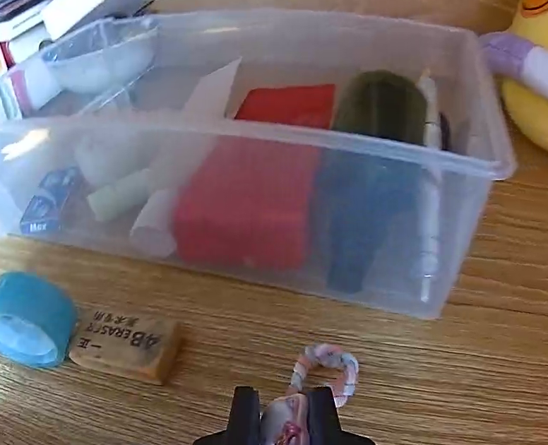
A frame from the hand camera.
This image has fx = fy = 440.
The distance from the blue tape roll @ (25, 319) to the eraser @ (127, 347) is 3.9 centimeters.
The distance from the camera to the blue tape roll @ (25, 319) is 13.4 centimeters.
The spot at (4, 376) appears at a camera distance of 15.0 centimeters.
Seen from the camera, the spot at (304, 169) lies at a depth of 13.0 centimeters.
